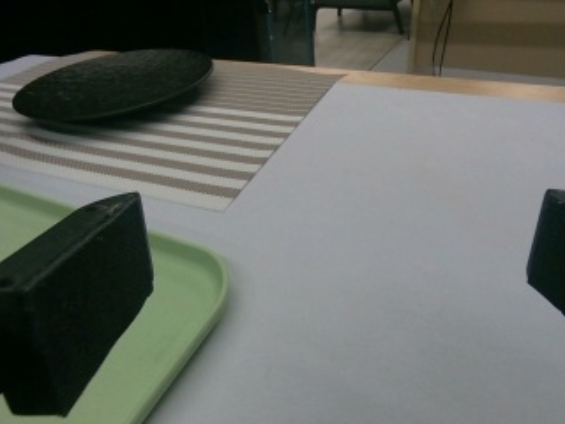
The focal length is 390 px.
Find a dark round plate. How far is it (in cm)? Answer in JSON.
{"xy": [115, 82], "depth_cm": 45.5}
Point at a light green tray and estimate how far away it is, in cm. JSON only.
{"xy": [168, 325], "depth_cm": 18.7}
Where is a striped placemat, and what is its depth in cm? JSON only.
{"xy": [203, 151], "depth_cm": 33.0}
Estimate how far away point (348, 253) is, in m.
0.224
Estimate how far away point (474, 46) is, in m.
1.379
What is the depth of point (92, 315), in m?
0.070
